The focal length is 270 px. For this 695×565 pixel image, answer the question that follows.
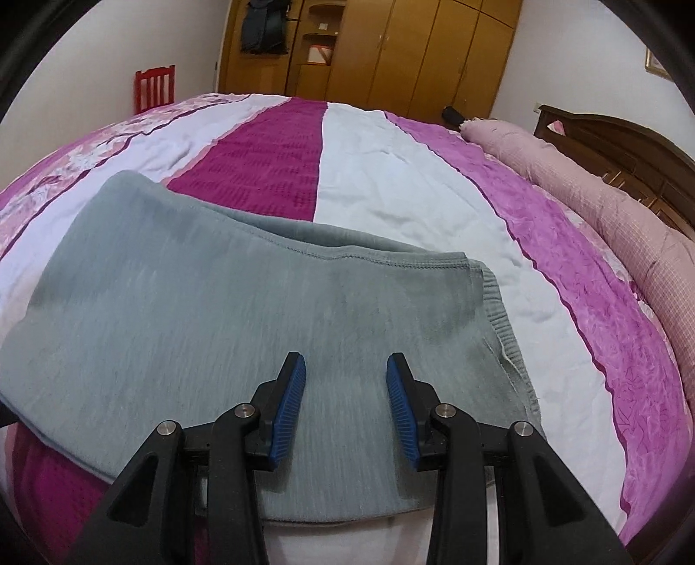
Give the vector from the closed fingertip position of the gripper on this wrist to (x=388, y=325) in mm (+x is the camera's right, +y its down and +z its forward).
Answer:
(21, -18, 15)

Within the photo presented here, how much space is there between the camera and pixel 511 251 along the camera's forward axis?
0.292 metres

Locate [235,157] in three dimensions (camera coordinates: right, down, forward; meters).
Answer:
(-0.163, -0.194, 0.327)

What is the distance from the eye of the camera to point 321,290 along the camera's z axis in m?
0.153

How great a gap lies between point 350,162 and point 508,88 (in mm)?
2644

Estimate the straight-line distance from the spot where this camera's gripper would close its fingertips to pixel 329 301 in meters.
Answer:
0.038

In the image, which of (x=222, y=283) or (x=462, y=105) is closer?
(x=222, y=283)

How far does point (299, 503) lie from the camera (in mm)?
75

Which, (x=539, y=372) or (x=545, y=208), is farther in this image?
(x=545, y=208)

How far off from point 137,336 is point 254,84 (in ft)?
10.478

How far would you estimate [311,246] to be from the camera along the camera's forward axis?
0.176 meters

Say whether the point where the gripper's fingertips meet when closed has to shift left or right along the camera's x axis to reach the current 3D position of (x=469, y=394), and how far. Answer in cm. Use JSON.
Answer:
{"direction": "right", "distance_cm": 6.0}

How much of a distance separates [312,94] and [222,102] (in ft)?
6.517

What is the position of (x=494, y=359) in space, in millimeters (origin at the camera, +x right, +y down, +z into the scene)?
(84, 39, 132)

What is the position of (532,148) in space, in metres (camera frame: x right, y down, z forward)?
(0.820, -0.634, 0.847)

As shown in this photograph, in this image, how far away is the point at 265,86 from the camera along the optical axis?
2.151 meters

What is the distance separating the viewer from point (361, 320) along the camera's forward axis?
14.4cm

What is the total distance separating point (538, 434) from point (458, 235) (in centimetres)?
26.1

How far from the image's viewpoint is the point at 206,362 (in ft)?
0.349

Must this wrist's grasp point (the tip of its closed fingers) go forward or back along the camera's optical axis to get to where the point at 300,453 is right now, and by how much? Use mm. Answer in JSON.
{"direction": "back", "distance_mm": 39}

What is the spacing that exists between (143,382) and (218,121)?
624 mm

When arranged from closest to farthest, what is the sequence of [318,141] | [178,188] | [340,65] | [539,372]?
[539,372] → [178,188] → [318,141] → [340,65]

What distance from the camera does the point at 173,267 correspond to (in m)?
0.133

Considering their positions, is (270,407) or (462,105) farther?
(462,105)

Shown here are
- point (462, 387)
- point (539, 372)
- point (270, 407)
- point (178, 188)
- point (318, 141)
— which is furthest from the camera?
point (318, 141)

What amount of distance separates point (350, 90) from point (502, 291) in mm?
2749

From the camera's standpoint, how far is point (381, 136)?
1.892 feet
